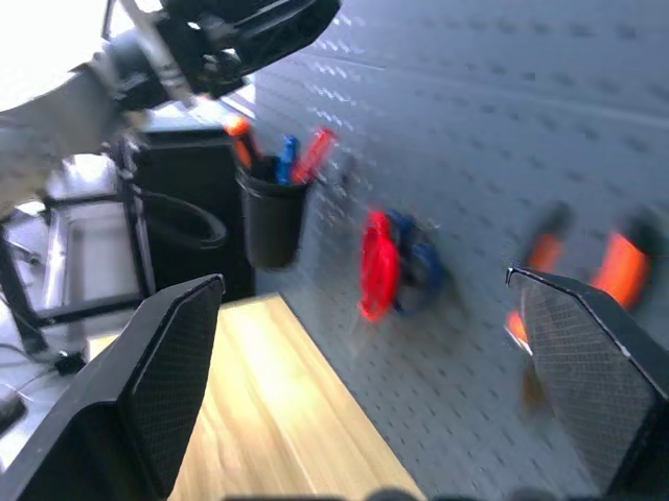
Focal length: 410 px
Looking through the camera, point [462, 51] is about 10.6 inches away.
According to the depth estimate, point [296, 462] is 17.1 inches from the camera.
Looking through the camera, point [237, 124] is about 16.5 inches away.
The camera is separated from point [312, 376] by 21.7 inches.
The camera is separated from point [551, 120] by 8.9 inches.
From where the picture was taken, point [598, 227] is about 8.5 inches away.
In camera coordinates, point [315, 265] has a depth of 21.8 inches.
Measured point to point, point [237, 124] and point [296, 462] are 14.2 inches apart.
